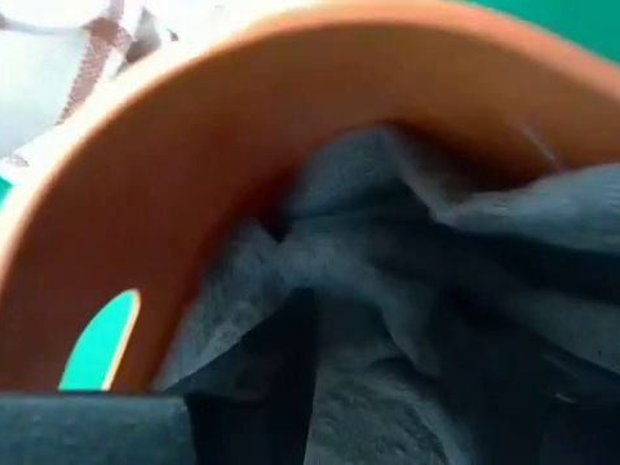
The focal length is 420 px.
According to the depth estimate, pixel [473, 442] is 81 mm from the camera.
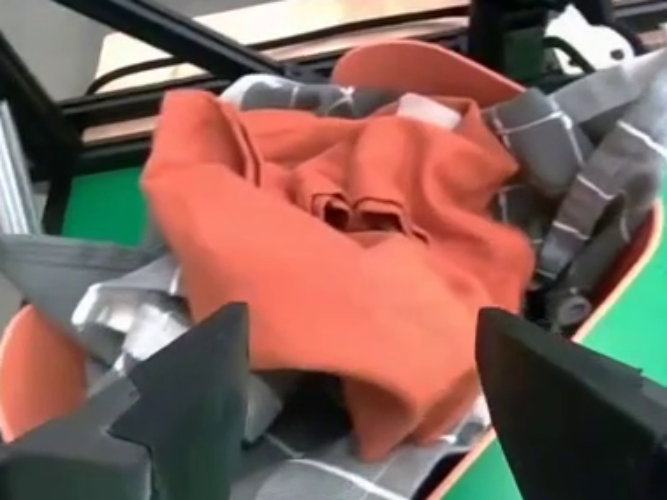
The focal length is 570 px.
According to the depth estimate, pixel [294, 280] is 189 mm from the camera.
